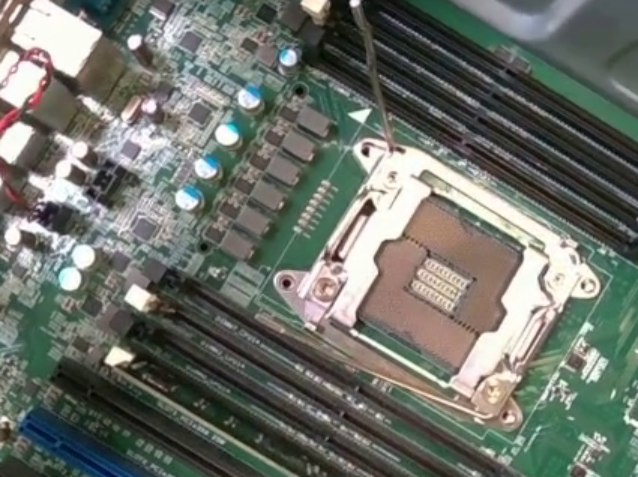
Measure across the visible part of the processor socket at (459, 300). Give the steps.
Actual span ≈ 8.4 cm
Opposite edges: (337, 225), (537, 348)
Span in the image = √((537 - 337)² + (348 - 225)²) = 235 px
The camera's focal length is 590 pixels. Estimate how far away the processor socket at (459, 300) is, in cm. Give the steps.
Depth = focal length × actual span / span in the image = 590 × 8.4 / 235 = 21.1 cm
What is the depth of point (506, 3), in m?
0.209
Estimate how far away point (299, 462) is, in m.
0.211
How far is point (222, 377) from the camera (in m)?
0.209
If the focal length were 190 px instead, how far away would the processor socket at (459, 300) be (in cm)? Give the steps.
Depth = focal length × actual span / span in the image = 190 × 8.4 / 235 = 6.8 cm
